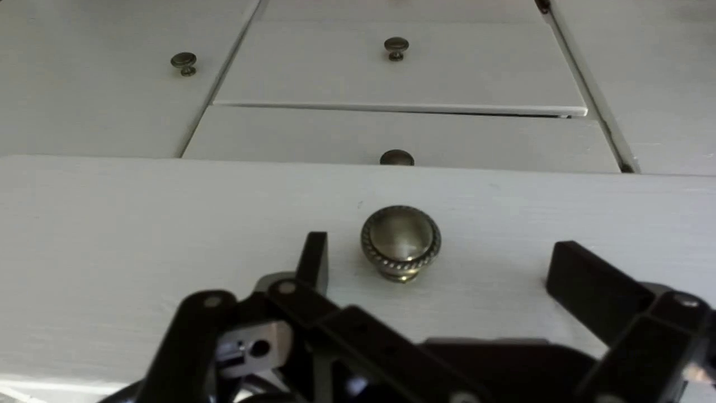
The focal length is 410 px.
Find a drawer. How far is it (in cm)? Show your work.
Pixel: (476, 68)
Opposite edges: (232, 65), (569, 70)
Size in pixels = sqrt((569 - 232)^2 + (70 - 65)^2) = 337 px
Actual size: about 40.0 cm
Depth = focal length * actual size / size in pixels = 410 * 40.0 / 337 = 48.7 cm
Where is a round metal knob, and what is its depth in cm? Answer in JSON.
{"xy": [185, 59], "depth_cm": 48.8}
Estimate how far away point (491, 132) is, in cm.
40.3
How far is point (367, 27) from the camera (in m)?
0.556
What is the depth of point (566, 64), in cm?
48.7
